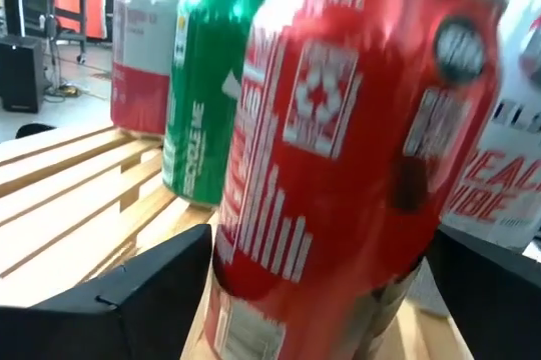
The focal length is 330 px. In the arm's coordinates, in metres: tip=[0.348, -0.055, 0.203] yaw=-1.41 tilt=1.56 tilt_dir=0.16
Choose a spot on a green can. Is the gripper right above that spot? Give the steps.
Green can: pixel (194, 100)
Going straight down, the gripper lands at: (288, 340)
Error right in the image ~ -0.067 m
Error up in the image ~ 0.072 m
Image right, in the arm's axes = (cos(yaw), sin(yaw)) = (cos(-1.41), sin(-1.41)) = (0.160, -0.987)
Image up, in the arm's axes = (-sin(yaw), cos(yaw)) = (0.987, 0.160)
Move = error right * image right + error up * image up = -0.067 * (0.160, -0.987) + 0.072 * (0.987, 0.160) = (0.060, 0.078) m
New position = tip + move = (0.348, -0.055) + (0.060, 0.078) = (0.408, 0.023) m
Length of the move = sqrt(0.060**2 + 0.078**2) = 0.098 m
Lined up (within 0.02 m)? 0.098 >= 0.02, so no
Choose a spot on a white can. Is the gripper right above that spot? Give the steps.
White can: pixel (540, 141)
Going straight down, the gripper lands at: (288, 340)
Error right in the image ~ 0.067 m
Error up in the image ~ 0.015 m
Image right, in the arm's axes = (cos(yaw), sin(yaw)) = (cos(-1.41), sin(-1.41)) = (0.160, -0.987)
Image up, in the arm's axes = (-sin(yaw), cos(yaw)) = (0.987, 0.160)
Move = error right * image right + error up * image up = 0.067 * (0.160, -0.987) + 0.015 * (0.987, 0.160) = (0.026, -0.064) m
New position = tip + move = (0.348, -0.055) + (0.026, -0.064) = (0.374, -0.119) m
Length of the move = sqrt(0.026**2 + (-0.064)**2) = 0.069 m
Lined up (within 0.02 m)? 0.069 >= 0.02, so no
